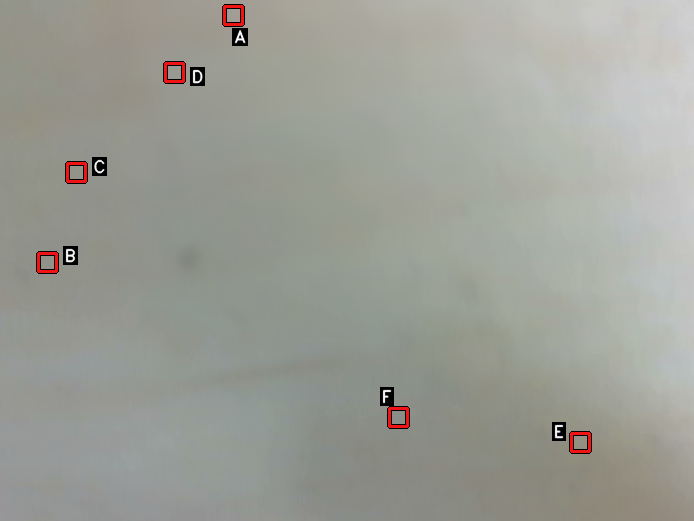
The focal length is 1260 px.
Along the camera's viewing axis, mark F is 140 mm out.
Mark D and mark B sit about 24 mm from each other.
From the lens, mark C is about 135 mm away.
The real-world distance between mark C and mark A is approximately 23 mm.
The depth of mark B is 136 mm.
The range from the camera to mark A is 133 mm.
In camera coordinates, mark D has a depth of 134 mm.
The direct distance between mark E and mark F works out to 21 mm.
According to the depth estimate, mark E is 141 mm from the camera.
